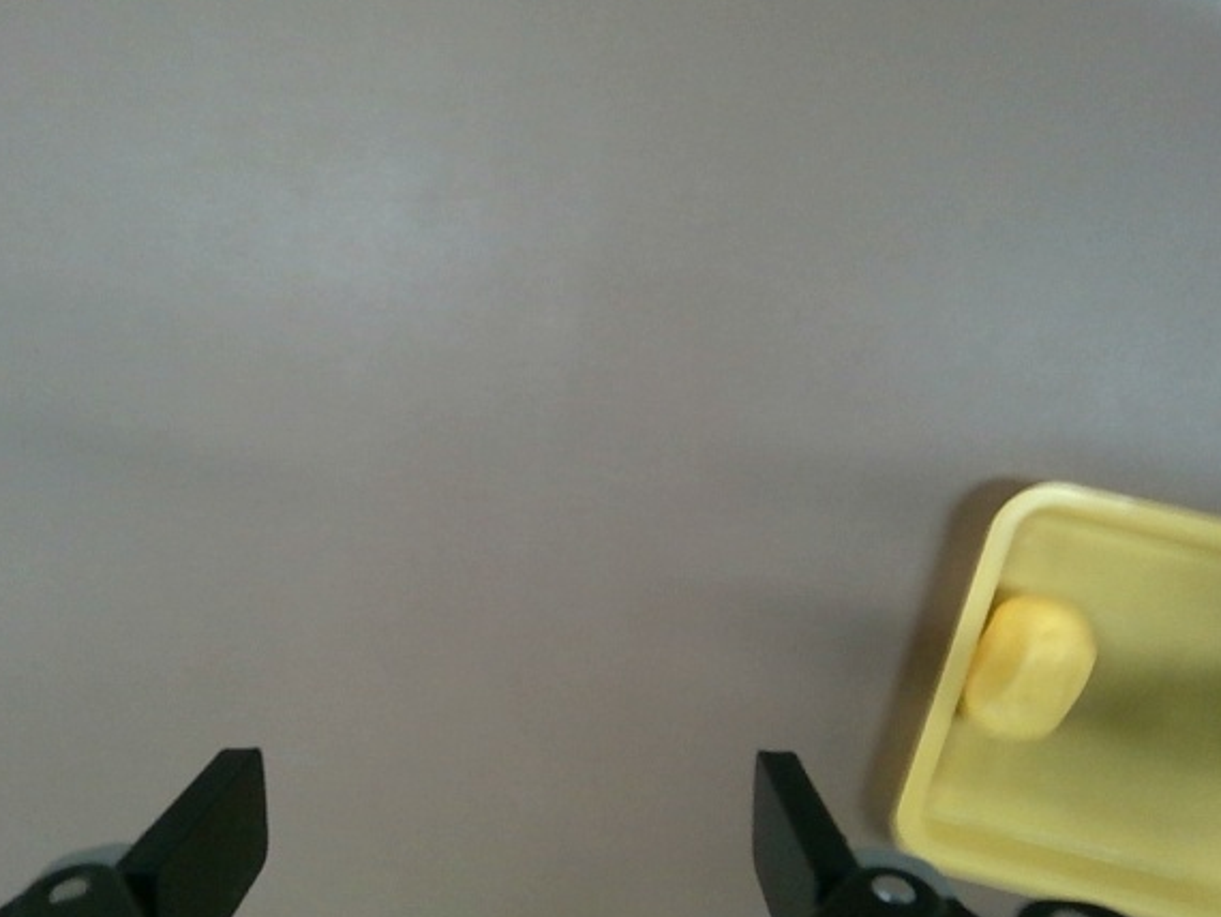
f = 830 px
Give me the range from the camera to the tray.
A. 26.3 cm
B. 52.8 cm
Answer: B. 52.8 cm
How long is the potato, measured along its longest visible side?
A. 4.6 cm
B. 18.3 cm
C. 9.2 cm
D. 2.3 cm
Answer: C. 9.2 cm
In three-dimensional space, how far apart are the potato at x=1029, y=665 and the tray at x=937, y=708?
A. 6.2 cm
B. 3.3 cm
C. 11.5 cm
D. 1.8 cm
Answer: A. 6.2 cm
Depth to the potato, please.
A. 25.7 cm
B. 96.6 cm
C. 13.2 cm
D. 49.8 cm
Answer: D. 49.8 cm
